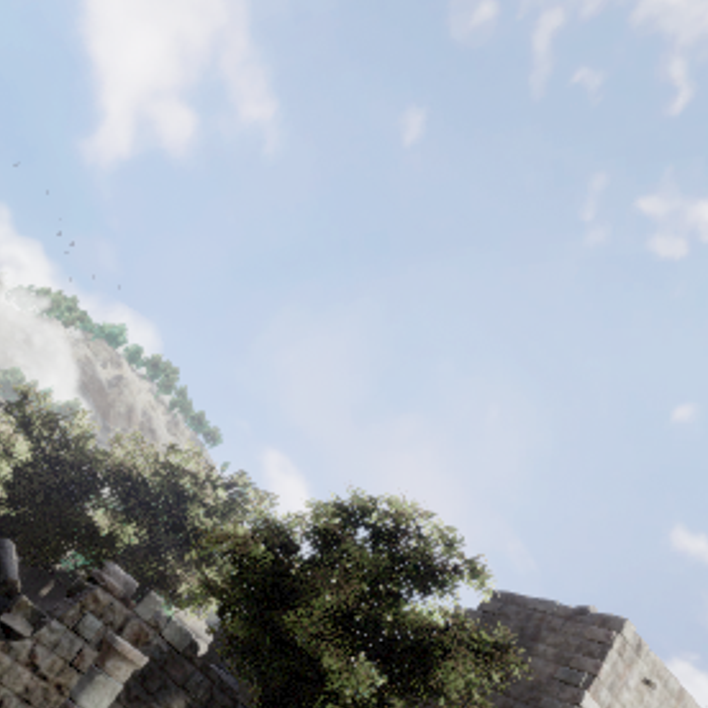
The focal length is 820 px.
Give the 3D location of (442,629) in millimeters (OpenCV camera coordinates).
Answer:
(1400, 4882, 14732)

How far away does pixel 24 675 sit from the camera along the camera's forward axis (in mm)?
11590

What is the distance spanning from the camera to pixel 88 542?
26651 mm

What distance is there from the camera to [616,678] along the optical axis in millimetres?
21092

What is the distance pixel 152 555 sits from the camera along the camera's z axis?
2651 centimetres

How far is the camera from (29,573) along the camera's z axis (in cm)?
3822

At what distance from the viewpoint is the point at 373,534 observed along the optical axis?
55.9 feet

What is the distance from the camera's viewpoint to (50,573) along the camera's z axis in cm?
3854

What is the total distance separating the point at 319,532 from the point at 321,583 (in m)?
1.72

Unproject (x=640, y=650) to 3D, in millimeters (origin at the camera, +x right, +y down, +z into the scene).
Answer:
(6668, 7363, 21642)

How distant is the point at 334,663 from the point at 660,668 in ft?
41.1

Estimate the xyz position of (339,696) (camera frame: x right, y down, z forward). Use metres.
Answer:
(-0.30, 5.31, 12.55)

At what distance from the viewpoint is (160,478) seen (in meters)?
26.5

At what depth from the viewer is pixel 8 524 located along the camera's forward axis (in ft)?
88.6

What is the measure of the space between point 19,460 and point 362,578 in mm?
15037
